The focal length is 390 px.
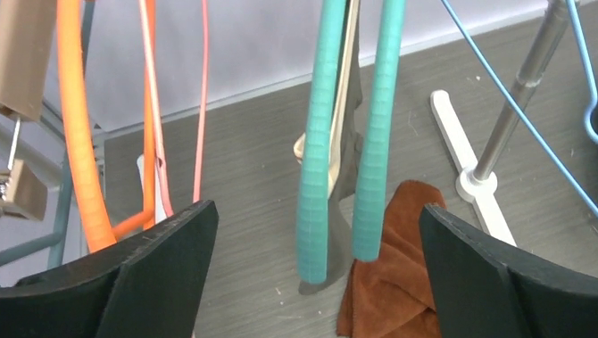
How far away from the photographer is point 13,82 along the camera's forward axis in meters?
0.190

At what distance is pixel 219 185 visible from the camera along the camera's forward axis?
0.660 meters

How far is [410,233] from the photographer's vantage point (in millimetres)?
568

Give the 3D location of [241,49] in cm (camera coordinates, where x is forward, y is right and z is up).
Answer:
(69.0, -10.1, 21.2)

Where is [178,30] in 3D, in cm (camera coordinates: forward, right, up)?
(62.7, -19.3, 22.2)

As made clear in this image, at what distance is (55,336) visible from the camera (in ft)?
0.207

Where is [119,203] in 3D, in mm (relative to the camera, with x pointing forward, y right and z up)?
(666, -302, -58)

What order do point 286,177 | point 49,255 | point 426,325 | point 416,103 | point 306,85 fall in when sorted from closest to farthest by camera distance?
point 49,255 < point 426,325 < point 286,177 < point 416,103 < point 306,85

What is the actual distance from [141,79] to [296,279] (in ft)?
1.426

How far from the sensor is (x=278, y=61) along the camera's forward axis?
2.397ft

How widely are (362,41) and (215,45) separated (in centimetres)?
28.1

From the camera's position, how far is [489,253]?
0.090 m

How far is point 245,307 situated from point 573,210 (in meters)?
0.515

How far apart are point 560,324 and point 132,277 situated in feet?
0.275

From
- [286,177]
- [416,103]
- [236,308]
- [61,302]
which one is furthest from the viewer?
[416,103]

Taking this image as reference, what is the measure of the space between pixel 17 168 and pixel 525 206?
624 mm

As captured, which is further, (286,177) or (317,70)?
(286,177)

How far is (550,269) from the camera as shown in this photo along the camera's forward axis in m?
0.080

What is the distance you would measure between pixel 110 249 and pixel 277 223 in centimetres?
51.9

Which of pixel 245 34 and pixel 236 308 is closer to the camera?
pixel 236 308

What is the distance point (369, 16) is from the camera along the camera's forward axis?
70.1cm

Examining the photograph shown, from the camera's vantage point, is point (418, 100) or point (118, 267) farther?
point (418, 100)

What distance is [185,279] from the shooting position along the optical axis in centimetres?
11.9
